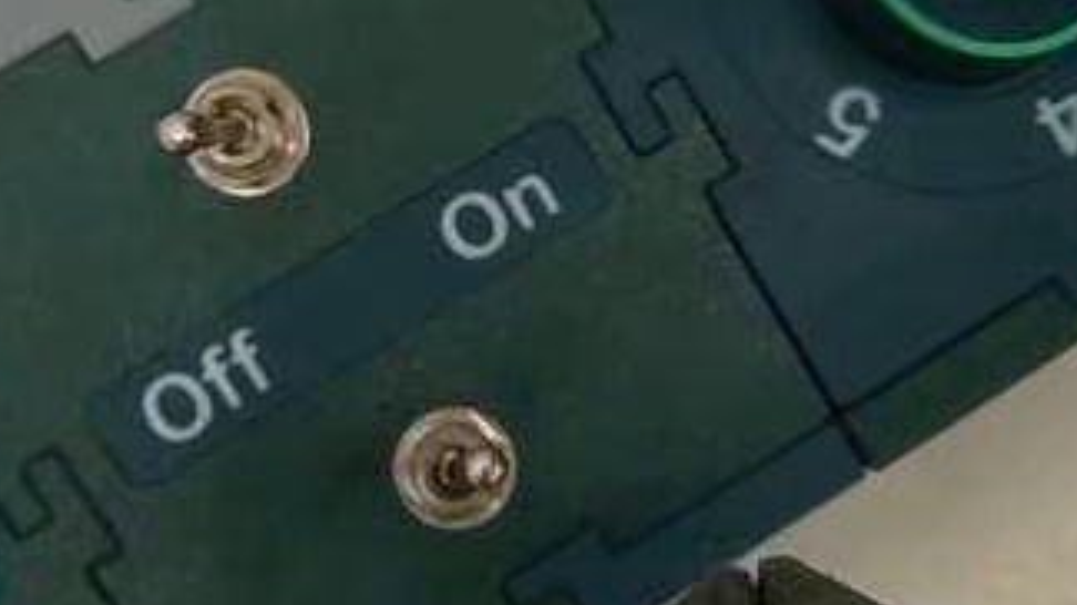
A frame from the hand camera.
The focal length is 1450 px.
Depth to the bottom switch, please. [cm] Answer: About 19.5 cm.
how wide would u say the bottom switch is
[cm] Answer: About 1.7 cm.
